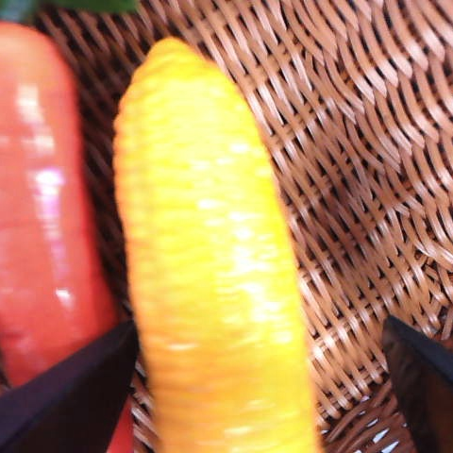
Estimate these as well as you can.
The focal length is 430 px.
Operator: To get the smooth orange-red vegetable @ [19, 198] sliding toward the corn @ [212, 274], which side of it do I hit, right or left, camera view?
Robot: left
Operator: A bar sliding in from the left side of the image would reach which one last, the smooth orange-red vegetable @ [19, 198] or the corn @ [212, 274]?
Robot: the corn
